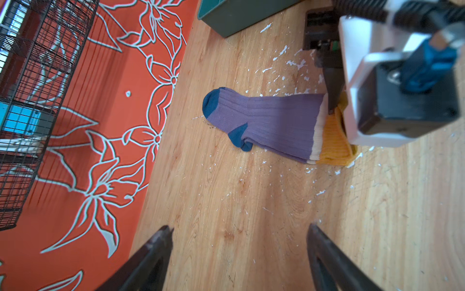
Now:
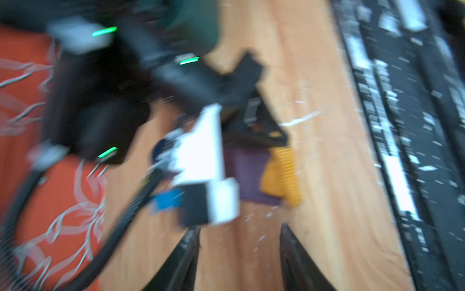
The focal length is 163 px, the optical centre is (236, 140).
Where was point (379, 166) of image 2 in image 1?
out of view
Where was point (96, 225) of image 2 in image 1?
[153, 148]
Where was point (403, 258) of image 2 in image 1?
out of view
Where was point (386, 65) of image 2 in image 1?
out of view
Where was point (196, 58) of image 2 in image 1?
moved
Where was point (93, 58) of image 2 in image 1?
moved
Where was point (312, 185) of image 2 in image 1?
[409, 152]
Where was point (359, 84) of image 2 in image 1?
out of view
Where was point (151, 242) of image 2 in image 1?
[198, 171]
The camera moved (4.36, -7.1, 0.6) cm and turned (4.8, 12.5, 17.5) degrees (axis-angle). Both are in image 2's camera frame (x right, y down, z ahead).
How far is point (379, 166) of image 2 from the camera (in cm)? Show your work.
In image 1: out of view, so can't triangulate
Depth by eye ≈ 16.5 cm
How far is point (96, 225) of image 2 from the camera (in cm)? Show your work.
In image 1: (153, 148)
Lens distortion: small, but non-square pixels can throw off triangulation
Depth by eye ≈ 53.2 cm
